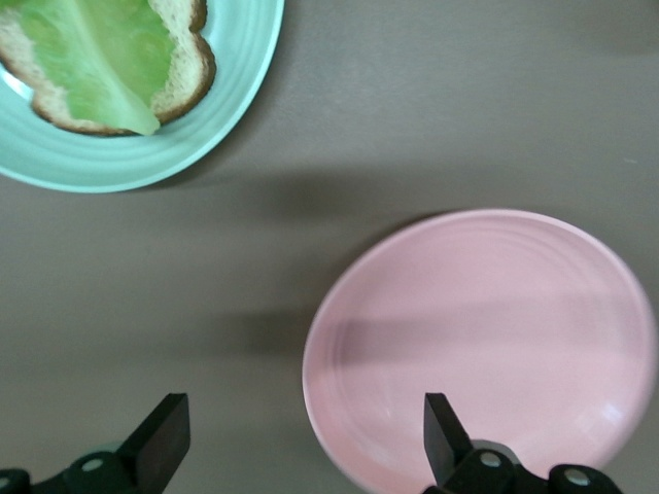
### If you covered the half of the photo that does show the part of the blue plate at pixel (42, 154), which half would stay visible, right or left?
Right.

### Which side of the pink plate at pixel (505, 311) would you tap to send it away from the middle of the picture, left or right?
Left.

